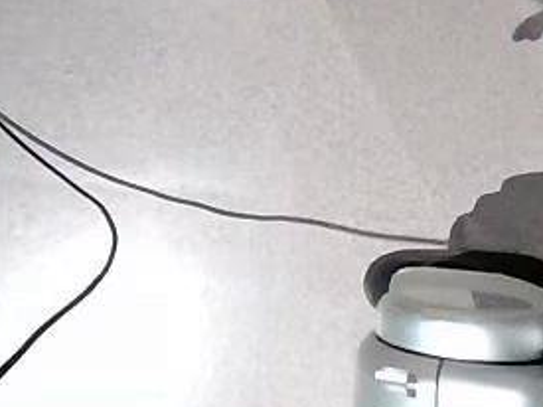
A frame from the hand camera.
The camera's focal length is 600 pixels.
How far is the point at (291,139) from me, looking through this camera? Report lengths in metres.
0.634 metres.
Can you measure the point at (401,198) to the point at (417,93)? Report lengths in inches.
4.6 inches.
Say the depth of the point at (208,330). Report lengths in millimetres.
606 millimetres.
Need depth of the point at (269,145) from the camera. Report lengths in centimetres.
63.5 centimetres.
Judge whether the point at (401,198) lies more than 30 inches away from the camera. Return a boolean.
False
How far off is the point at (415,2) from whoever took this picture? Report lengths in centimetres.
64.1 centimetres.
